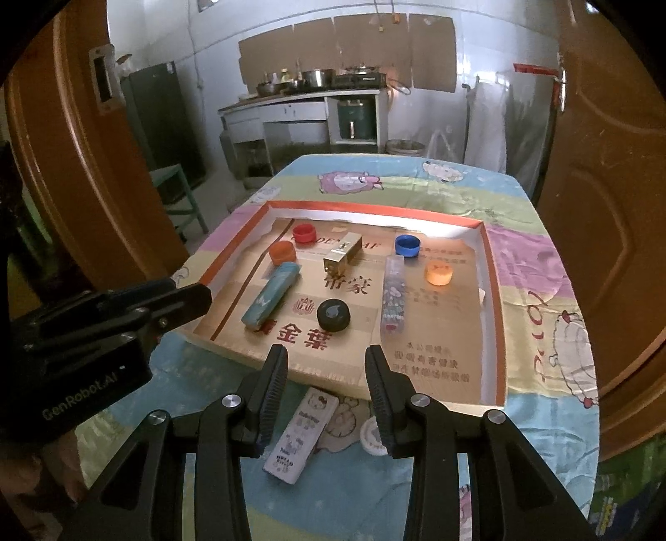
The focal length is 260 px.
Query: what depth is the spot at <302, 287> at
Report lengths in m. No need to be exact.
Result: ~0.27 m
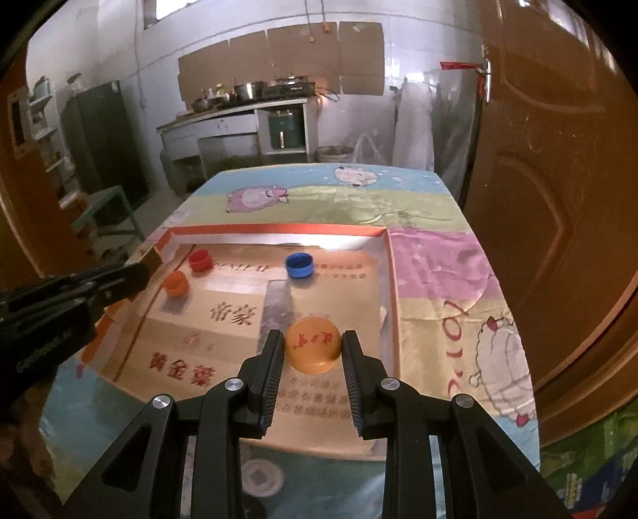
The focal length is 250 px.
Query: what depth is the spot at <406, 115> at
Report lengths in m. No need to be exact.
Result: ~1.03 m
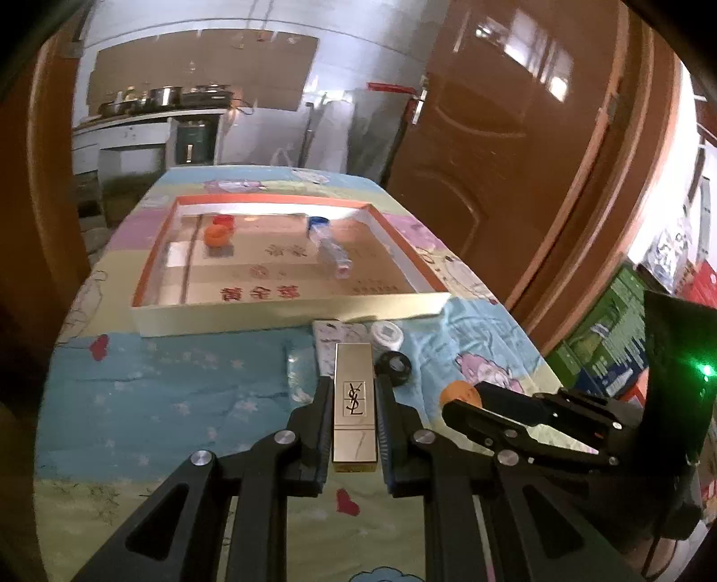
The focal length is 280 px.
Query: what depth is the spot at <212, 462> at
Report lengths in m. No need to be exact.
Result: ~0.06 m
